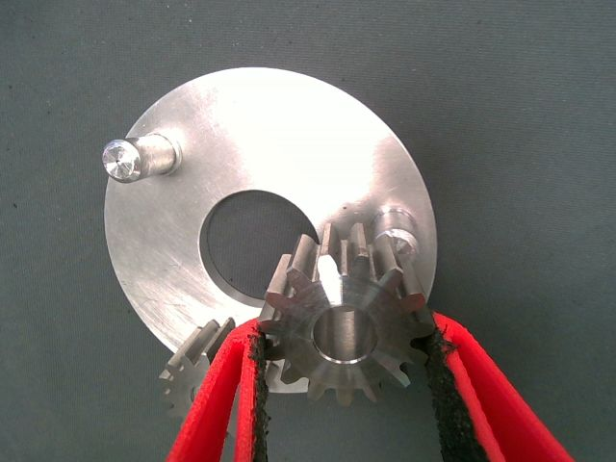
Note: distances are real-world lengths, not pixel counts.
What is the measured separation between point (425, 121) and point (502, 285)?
0.231ft

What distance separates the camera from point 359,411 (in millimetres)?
175

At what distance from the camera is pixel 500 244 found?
0.14m

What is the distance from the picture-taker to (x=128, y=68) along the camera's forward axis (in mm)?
142

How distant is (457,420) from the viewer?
0.07 metres

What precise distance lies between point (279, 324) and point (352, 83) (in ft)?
0.29

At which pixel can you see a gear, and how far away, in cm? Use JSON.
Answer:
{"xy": [345, 326], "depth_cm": 8.7}

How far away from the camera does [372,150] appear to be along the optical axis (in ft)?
0.43

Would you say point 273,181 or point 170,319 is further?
point 170,319

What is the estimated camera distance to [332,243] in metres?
0.10

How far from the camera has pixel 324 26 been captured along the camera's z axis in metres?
0.13

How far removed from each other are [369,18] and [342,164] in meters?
0.05

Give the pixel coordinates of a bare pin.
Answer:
(395, 229)

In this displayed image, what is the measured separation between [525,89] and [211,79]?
10.9 cm

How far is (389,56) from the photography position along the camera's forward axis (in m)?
0.13

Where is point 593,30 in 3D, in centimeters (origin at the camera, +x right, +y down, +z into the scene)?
(8.9, -6.5, 11.5)

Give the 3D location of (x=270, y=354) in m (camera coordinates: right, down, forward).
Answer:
(-0.010, 0.029, 0.091)

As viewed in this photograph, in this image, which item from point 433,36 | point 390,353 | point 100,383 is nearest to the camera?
point 390,353

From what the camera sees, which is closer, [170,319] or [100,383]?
[170,319]
